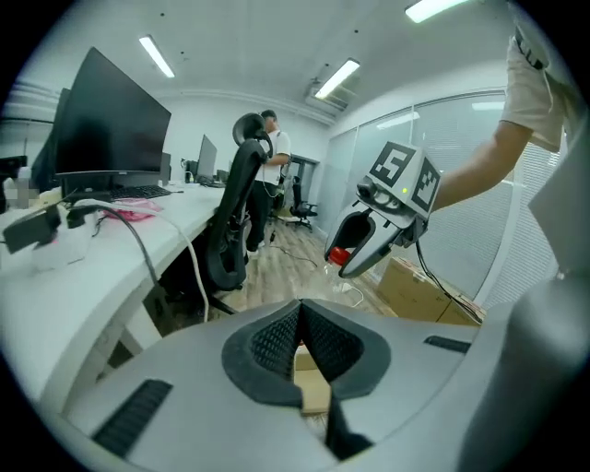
From the camera's viewpoint, the closer of the cap at (338, 256) and point (192, 177) is the cap at (338, 256).
With point (392, 137) set to zero depth, point (291, 115) sits at 1.3 m.
Point (268, 186) lies at roughly 1.5 m from the camera.
The camera sees point (224, 148) at a depth of 2.6 m.
